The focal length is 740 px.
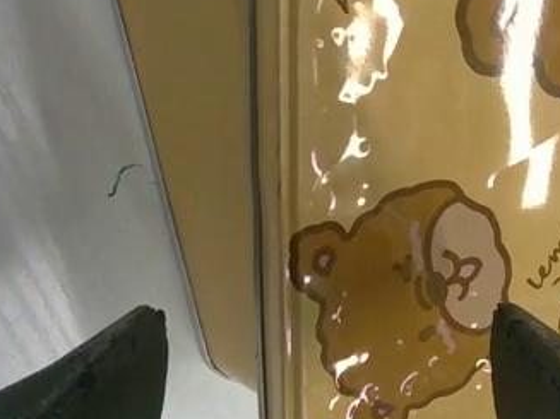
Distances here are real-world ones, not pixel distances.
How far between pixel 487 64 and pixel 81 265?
0.10m

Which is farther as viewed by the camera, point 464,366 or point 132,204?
point 132,204

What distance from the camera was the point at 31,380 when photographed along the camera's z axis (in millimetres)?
103

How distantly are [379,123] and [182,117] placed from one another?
0.165 feet

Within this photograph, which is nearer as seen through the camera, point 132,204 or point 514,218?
point 514,218

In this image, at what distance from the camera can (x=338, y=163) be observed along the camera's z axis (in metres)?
0.13

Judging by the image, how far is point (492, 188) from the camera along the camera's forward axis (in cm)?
14.7

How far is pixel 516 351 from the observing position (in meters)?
0.12

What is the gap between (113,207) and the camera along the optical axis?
0.596 feet

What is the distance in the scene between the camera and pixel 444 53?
0.13 m

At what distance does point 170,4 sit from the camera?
14.9 cm

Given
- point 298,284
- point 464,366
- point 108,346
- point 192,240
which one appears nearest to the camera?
point 108,346

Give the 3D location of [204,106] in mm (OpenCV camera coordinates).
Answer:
(-15, -20, 150)

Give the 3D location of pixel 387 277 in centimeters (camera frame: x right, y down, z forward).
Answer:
(2.1, 1.3, 14.3)

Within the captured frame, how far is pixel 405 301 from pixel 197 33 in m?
0.07

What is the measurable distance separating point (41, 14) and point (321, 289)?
85mm

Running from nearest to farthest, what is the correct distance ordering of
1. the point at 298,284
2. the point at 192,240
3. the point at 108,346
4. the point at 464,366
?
the point at 108,346 < the point at 298,284 < the point at 464,366 < the point at 192,240

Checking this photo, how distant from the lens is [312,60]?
4.72 inches

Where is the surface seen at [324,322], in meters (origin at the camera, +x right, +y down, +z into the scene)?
(0.009, 0.021, 0.140)

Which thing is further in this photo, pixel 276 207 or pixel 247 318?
pixel 247 318

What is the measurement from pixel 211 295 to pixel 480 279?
6.6cm

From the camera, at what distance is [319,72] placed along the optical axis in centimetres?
12.1

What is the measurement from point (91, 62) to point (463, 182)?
0.289 ft
